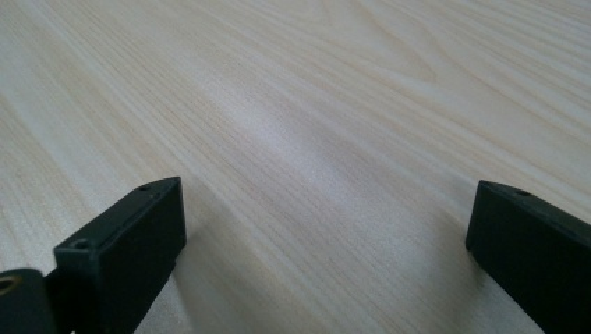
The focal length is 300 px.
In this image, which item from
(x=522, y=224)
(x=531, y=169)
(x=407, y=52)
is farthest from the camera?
(x=407, y=52)

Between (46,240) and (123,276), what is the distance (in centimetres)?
6.5

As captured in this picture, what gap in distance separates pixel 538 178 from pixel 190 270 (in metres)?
0.127

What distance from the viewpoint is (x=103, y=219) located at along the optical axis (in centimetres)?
6.1

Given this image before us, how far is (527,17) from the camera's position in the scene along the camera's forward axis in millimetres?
149

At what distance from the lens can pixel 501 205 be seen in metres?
0.073

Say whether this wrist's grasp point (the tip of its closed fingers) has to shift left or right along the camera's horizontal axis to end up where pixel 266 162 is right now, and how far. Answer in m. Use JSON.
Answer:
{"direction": "left", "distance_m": 0.019}

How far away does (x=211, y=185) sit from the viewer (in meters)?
0.109

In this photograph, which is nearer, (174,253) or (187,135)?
(174,253)

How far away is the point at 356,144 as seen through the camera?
4.59 inches

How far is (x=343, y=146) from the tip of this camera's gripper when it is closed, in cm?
1.8

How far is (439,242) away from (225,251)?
0.071 m

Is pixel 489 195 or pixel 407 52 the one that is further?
pixel 407 52

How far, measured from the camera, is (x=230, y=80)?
131 millimetres

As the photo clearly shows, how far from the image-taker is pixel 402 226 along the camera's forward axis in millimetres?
102

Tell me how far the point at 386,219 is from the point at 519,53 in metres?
0.106

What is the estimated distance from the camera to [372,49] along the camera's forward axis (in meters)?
0.139

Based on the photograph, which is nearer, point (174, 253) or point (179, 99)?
point (174, 253)

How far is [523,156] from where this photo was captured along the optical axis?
0.115 metres

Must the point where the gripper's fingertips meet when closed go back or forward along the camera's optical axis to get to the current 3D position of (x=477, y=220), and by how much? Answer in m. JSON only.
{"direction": "back", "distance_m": 0.031}

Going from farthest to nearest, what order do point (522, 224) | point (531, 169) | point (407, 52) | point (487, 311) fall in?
point (407, 52)
point (531, 169)
point (487, 311)
point (522, 224)

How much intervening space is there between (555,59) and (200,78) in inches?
6.30

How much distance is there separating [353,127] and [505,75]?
7.5cm

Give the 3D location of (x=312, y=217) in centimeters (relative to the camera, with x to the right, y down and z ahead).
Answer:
(0.6, 1.7, 10.4)

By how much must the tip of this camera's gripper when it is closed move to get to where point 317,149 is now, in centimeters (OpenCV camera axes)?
(0.0, -1.3, 0.3)

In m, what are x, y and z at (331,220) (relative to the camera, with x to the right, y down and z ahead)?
(0.012, 0.018, 0.103)

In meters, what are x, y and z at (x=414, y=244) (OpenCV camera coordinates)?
(0.040, 0.026, 0.100)
